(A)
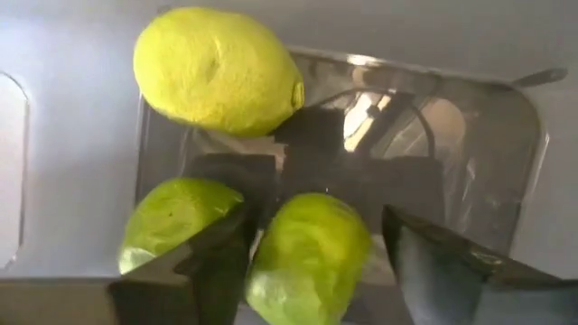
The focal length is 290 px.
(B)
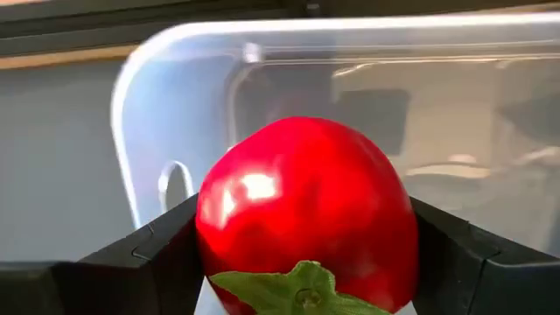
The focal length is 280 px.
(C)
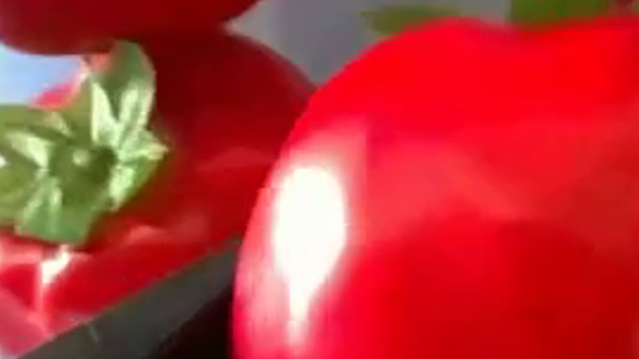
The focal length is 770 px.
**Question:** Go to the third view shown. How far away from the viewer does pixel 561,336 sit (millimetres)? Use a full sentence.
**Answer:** Relative to the camera, pixel 561,336 sits at a depth of 61 mm.

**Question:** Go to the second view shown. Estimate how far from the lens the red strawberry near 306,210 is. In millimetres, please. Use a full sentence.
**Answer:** Measured from the camera, the red strawberry near 306,210 is 66 mm away.

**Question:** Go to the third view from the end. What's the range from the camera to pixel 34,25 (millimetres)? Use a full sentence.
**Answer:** Looking through the camera, pixel 34,25 is about 133 mm away.

